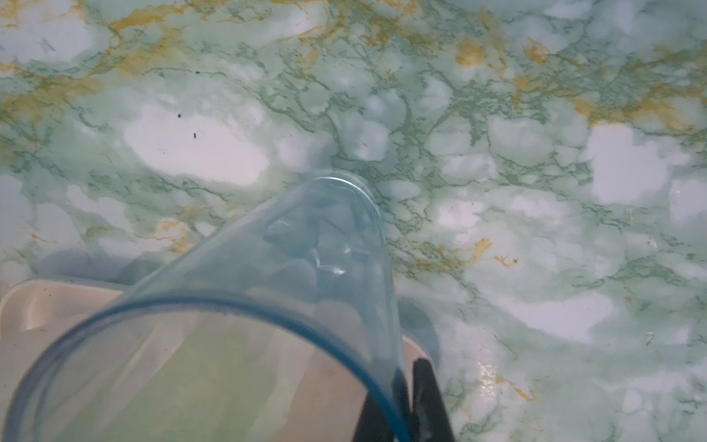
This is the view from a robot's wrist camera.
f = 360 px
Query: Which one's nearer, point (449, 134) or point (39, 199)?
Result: Point (449, 134)
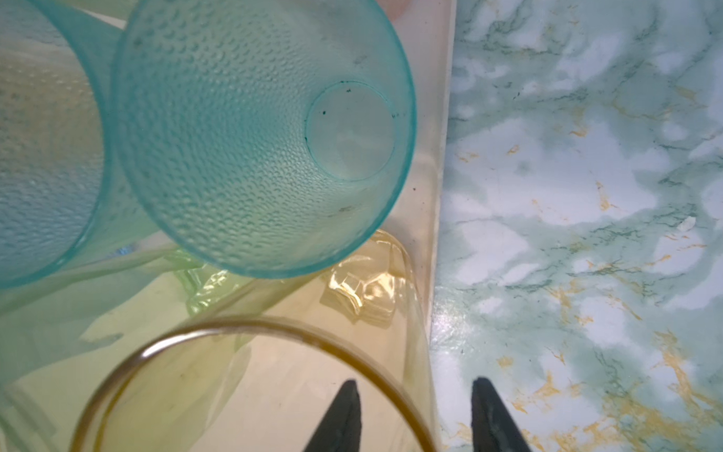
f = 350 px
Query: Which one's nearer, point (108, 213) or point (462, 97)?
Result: Point (108, 213)
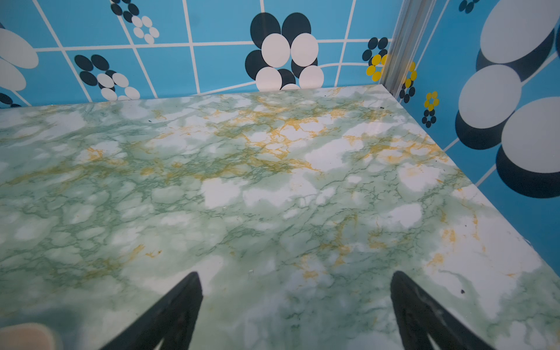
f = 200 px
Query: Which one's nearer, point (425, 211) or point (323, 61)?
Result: Point (425, 211)
